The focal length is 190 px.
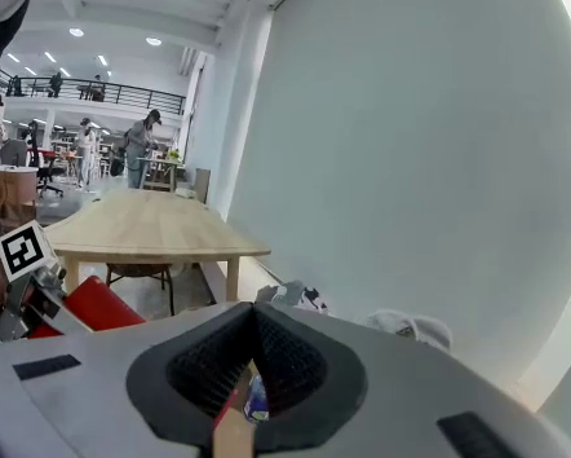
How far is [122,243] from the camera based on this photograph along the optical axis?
458mm

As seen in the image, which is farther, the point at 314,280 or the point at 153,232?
the point at 314,280

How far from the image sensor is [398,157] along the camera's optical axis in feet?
1.83

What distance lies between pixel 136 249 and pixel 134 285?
1249mm

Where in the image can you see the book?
(101, 304)

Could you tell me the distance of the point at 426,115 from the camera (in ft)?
1.54

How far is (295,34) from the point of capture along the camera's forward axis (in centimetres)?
90.7

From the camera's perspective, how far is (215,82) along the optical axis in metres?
1.73

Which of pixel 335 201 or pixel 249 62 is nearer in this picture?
pixel 335 201

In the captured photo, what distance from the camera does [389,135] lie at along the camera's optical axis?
574mm

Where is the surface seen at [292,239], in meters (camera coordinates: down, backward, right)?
(0.055, -0.976, 0.036)

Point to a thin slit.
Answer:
(249, 392)

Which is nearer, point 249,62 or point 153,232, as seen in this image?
point 153,232

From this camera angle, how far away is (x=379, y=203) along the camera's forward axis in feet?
2.05

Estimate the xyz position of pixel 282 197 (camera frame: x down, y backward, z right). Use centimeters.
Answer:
(-17.0, -104.1, -1.5)

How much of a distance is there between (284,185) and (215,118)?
1141 mm

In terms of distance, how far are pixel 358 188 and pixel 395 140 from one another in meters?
0.20

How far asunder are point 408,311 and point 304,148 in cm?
78.5

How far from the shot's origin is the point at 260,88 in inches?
49.46
